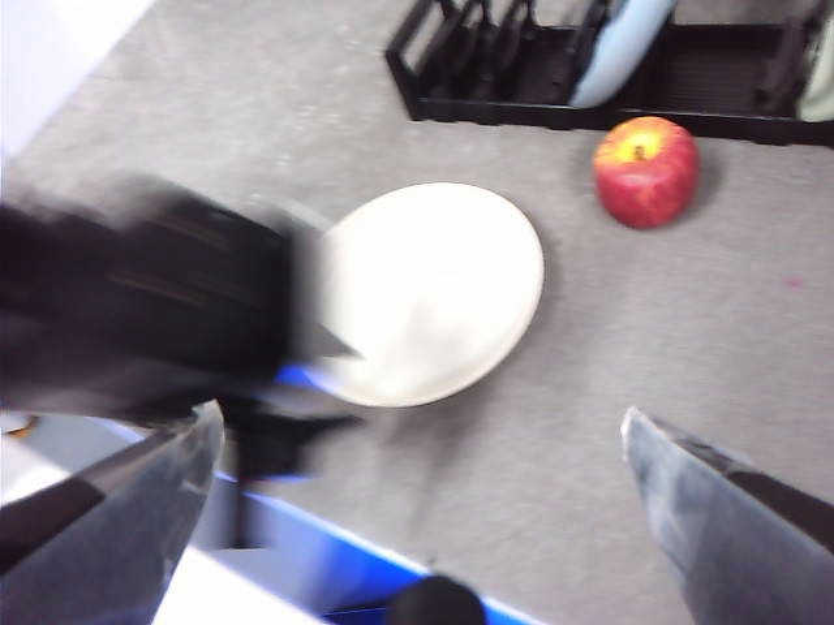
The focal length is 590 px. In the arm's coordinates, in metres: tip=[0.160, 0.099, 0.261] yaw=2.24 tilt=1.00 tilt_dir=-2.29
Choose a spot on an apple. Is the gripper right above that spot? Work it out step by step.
Apple: pixel (647, 156)
Going straight down, the gripper lands at: (544, 602)
Gap right in the image ≈ 0.104 m
Gap up in the image ≈ 0.256 m
Image right, in the arm's axes = (cos(yaw), sin(yaw)) = (cos(2.24), sin(2.24)) = (-0.620, 0.784)
Image up, in the arm's axes = (-sin(yaw), cos(yaw)) = (-0.784, -0.620)
Move = gap right · image right + gap up · image up = 0.104 · (-0.620, 0.784) + 0.256 · (-0.784, -0.620) = (-0.265, -0.077) m
New position = tip + move = (0.160, 0.099) + (-0.265, -0.077) = (-0.105, 0.022) m
Length of the move = √((-0.265)² + (-0.077)²) = 0.276 m
Lined up (within 0.02 m)? 0.276 ≥ 0.02, so no
